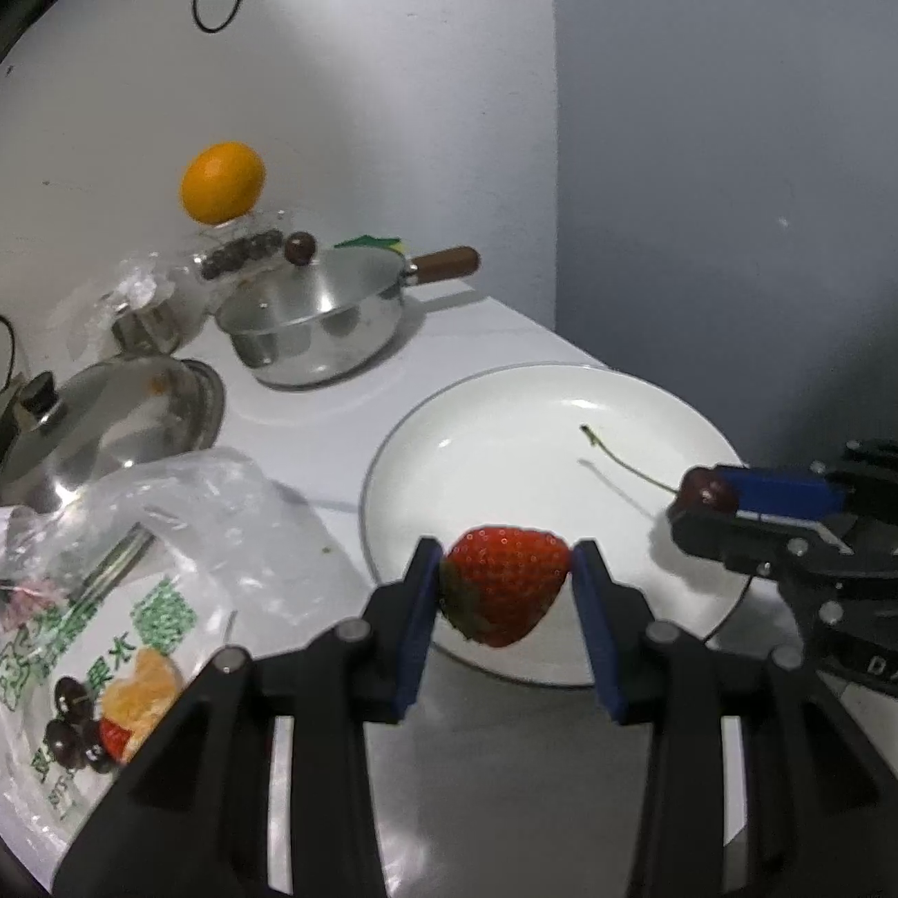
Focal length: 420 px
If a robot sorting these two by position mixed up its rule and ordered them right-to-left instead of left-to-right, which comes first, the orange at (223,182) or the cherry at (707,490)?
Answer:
The cherry.
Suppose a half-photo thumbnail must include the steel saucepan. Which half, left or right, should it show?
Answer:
Left.
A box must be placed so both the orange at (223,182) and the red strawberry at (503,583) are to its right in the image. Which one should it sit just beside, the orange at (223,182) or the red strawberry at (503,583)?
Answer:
The orange.
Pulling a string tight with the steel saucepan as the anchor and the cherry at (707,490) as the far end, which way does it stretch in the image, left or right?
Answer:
Right.
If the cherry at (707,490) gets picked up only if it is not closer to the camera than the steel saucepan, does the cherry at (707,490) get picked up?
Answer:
No.
